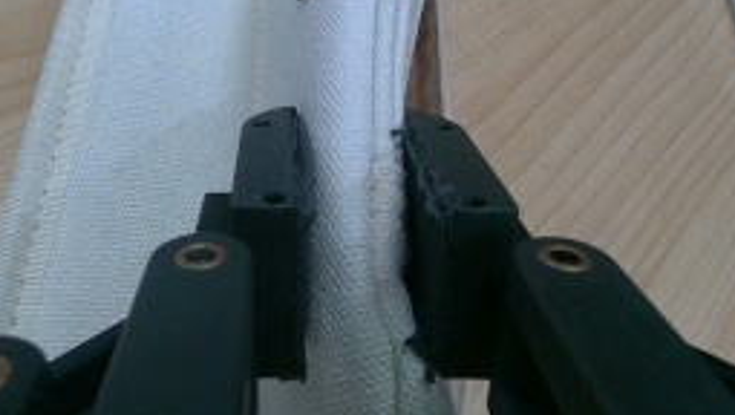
Q1. Camera-to-point column 24, row 347 range?
(A) 4.0 centimetres
(B) 14.2 centimetres
(C) 6.1 centimetres
(D) 9.3 centimetres
A1. C

Q2. Which would the camera see as farther away: point column 289, row 318 or point column 675, row 203?
(A) point column 289, row 318
(B) point column 675, row 203
A2. B

Q3. What is the depth value of point column 612, row 116?
(A) 23.4 centimetres
(B) 119.1 centimetres
(C) 40.3 centimetres
(D) 69.3 centimetres
A3. A

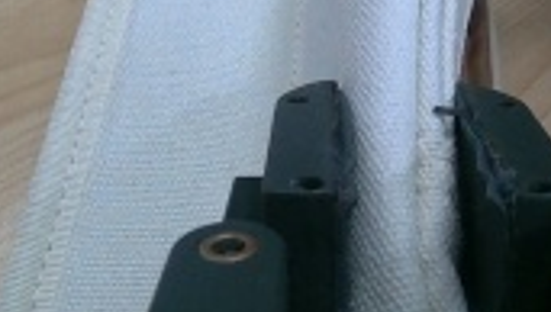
Q4. Camera-to-point column 343, row 275 range?
(A) 9.2 centimetres
(B) 2.2 centimetres
(C) 4.5 centimetres
A4. A

Q5. Which would the camera see as farther away: point column 491, row 152 or point column 49, row 110?
(A) point column 49, row 110
(B) point column 491, row 152
A5. A

Q6. What is the depth value of point column 446, row 152?
(A) 21.3 centimetres
(B) 10.2 centimetres
A6. B

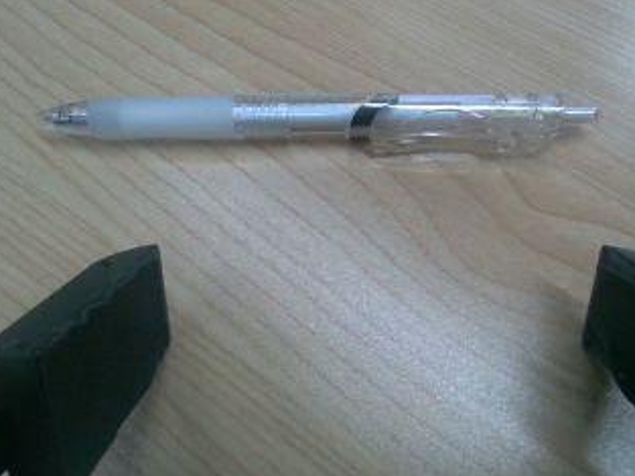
Q7. Camera-to-point column 165, row 69 range?
(A) 13.7 centimetres
(B) 22.4 centimetres
A7. A

Q8. Which would the camera see as farther away: point column 360, row 57 or point column 404, row 130?
(A) point column 404, row 130
(B) point column 360, row 57
A8. B

Q9. What is the depth value of point column 453, row 15?
(A) 8.0 centimetres
(B) 14.3 centimetres
A9. B

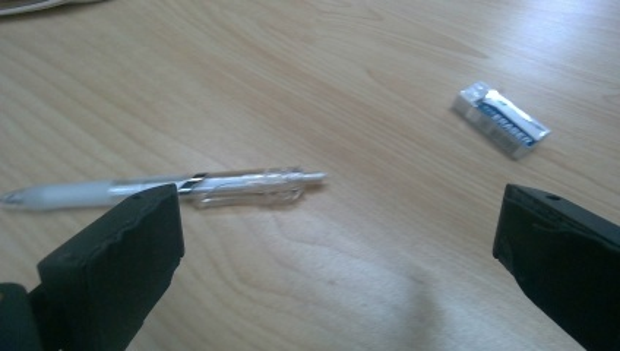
Q10. Camera-to-point column 281, row 307 range?
(A) 6.8 centimetres
(B) 12.4 centimetres
(C) 22.5 centimetres
A10. B

Q11. Which would the camera see as farther away: point column 320, row 170 or point column 452, row 271?
(A) point column 452, row 271
(B) point column 320, row 170
A11. B

Q12. What is the depth value of point column 262, row 154?
(A) 4.7 centimetres
(B) 8.7 centimetres
(C) 16.0 centimetres
A12. C

